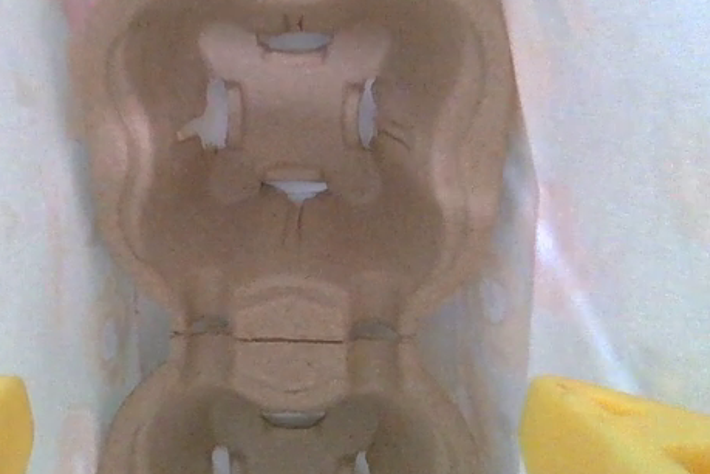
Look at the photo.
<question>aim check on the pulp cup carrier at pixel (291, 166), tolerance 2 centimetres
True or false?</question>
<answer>True.</answer>
